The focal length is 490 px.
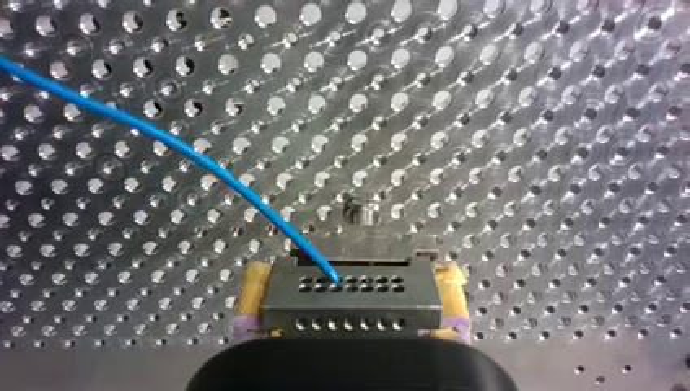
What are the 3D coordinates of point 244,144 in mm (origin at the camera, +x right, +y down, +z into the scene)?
(-51, -33, 247)

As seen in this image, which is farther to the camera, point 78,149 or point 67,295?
point 67,295

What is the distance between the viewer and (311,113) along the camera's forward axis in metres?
0.238

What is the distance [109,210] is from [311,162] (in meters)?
0.115

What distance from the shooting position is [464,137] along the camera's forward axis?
0.795ft

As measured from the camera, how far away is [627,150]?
24.4 cm

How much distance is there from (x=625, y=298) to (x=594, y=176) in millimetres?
86

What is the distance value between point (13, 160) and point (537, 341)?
313 millimetres

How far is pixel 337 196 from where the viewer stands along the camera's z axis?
26.0cm

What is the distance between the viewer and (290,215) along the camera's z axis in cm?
26.5

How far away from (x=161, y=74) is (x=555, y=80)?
0.602 feet

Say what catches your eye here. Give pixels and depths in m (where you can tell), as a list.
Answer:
- blue cable (186, 153)
- grey connector (350, 297)
- small metal stub (363, 214): 0.255 m
- perforated table (528, 121): 0.238 m

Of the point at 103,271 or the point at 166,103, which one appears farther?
the point at 103,271

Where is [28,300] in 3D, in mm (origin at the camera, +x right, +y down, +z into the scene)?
(-193, 55, 298)

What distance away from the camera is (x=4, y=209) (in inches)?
10.55

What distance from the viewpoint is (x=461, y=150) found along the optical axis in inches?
9.71

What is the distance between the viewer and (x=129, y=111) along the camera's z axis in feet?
0.791
